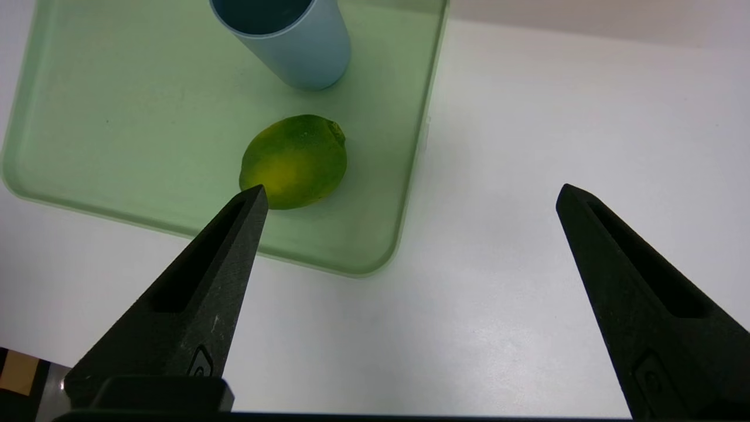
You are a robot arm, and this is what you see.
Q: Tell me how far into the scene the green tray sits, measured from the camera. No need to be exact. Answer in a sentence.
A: From the lens, the green tray is about 35cm away.
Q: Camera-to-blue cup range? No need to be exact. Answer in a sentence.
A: Along the camera's viewing axis, the blue cup is 24cm out.
